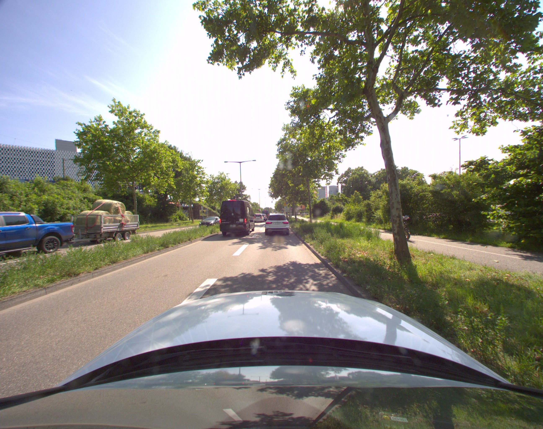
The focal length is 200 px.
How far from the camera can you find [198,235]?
1269 centimetres

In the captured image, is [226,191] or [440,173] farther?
[226,191]

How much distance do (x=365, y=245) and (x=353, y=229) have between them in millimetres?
3635

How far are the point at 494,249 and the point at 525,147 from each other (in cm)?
386

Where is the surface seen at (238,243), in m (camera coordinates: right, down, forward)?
(-1.99, 1.61, 11.09)

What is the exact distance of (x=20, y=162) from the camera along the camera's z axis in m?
75.8

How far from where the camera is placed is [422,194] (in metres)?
13.6

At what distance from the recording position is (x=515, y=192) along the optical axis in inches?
316

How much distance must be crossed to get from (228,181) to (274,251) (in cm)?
4462

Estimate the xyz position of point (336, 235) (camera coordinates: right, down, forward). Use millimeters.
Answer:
(3515, 1241, 11691)

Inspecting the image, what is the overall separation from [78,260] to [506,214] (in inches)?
575

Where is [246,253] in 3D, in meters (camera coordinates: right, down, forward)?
(-1.16, 1.57, 8.11)

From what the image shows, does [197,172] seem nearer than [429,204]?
No

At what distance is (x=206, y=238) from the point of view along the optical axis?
1329 cm

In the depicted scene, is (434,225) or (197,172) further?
(197,172)

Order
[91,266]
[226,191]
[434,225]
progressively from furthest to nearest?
[226,191] > [434,225] > [91,266]

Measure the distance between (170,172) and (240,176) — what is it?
13.0 meters

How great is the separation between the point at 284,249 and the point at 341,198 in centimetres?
5517

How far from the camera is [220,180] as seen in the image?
52.7 meters

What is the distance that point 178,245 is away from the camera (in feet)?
31.5

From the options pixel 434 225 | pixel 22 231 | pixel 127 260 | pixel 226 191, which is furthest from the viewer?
pixel 226 191

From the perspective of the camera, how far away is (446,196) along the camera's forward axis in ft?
39.6

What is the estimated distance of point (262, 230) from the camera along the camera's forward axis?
2016 cm
